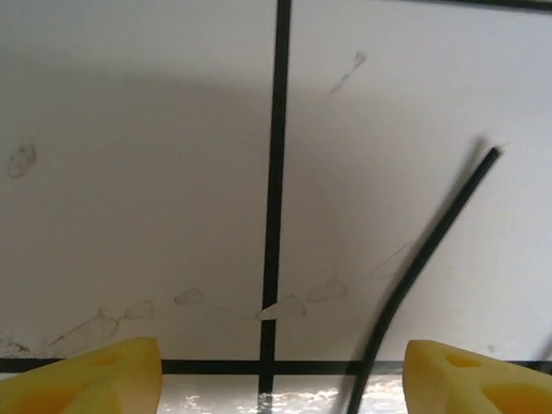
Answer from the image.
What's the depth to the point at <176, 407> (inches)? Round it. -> approx. 4 inches
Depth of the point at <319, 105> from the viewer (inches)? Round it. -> approx. 4 inches
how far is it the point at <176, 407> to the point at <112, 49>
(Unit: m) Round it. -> approx. 0.09 meters
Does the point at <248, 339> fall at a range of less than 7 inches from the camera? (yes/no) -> yes
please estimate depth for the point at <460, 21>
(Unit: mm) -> approx. 111 millimeters
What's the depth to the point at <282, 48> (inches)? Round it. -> approx. 4 inches
